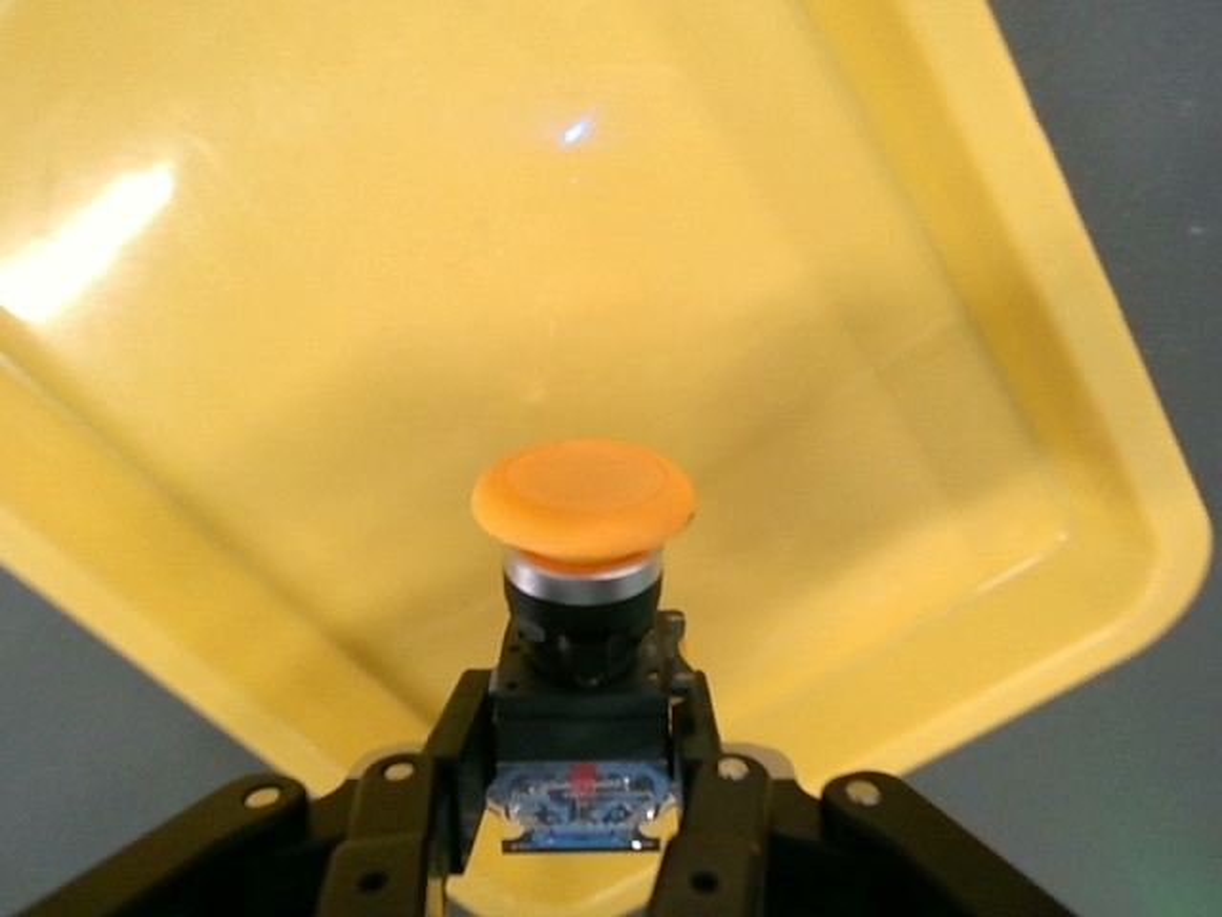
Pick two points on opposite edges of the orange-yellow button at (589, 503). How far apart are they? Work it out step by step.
True size ≈ 4.1 cm
Edges: (472, 503), (694, 503)
Size in pixels = 694 − 472 = 222 px
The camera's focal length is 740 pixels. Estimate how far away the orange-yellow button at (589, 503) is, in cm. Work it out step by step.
Depth = focal length × true size ÷ size in pixels = 740 × 4.1 ÷ 222 = 13.7 cm
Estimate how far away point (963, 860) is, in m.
0.093
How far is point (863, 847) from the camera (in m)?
0.099
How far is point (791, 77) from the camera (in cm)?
17.6
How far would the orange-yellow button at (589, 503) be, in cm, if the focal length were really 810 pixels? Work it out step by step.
Depth = focal length × true size ÷ size in pixels = 810 × 4.1 ÷ 222 = 15.0 cm
